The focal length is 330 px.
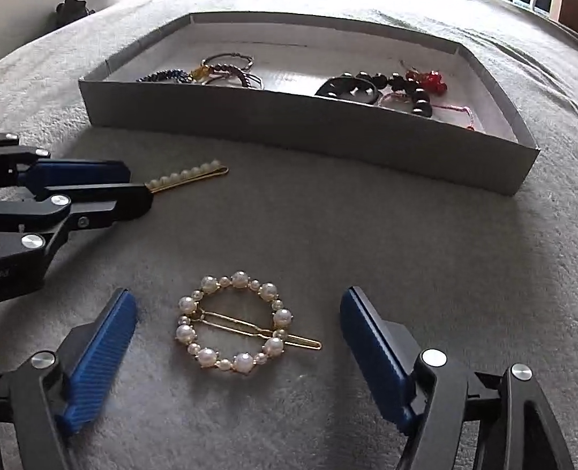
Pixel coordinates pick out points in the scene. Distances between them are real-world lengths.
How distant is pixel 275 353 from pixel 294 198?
80 mm

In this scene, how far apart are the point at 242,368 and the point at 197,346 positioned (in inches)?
0.67

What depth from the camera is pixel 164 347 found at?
10.3 centimetres

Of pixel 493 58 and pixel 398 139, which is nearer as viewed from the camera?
pixel 398 139

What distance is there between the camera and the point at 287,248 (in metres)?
0.141

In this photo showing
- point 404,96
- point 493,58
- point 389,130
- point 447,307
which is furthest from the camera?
point 493,58

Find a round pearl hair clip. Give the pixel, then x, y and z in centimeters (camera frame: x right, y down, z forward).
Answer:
[233, 321], at (-1.9, 3.1, 11.5)

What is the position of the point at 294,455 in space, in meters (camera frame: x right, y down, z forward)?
(0.005, 0.070, 0.088)

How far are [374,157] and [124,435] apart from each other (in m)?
0.171

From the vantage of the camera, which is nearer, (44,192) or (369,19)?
(44,192)

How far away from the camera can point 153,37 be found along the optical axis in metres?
0.244

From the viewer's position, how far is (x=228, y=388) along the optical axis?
0.097m

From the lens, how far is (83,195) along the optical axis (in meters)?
0.116

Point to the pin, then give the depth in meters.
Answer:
[188, 174], 0.163 meters

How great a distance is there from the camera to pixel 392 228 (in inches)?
5.98

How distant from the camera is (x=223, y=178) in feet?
0.542

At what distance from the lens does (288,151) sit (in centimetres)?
18.2

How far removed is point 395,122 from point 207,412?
0.491 feet

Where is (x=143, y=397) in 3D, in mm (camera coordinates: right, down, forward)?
(-44, 53, 88)

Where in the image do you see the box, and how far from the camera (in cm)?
[309,126], 16.6 cm
